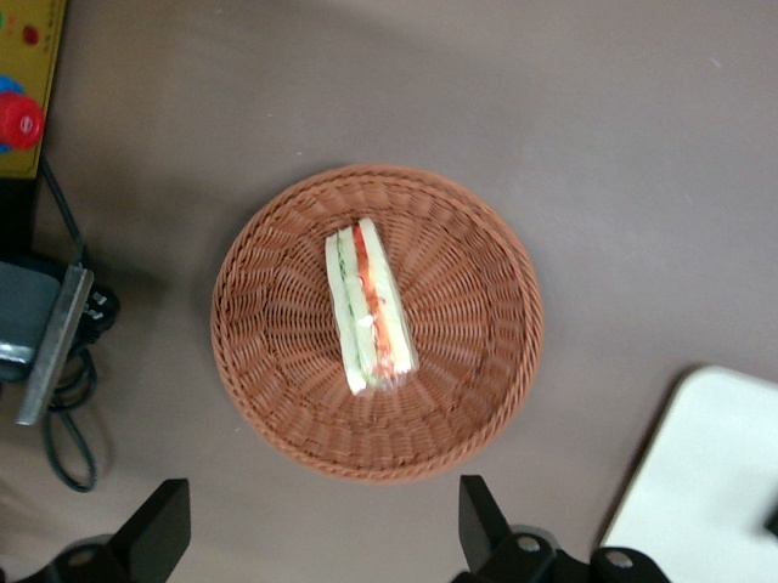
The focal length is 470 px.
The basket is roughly 29.2 cm across.
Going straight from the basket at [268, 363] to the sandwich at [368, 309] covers 15.1 cm.
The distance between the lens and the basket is 46.2 cm.
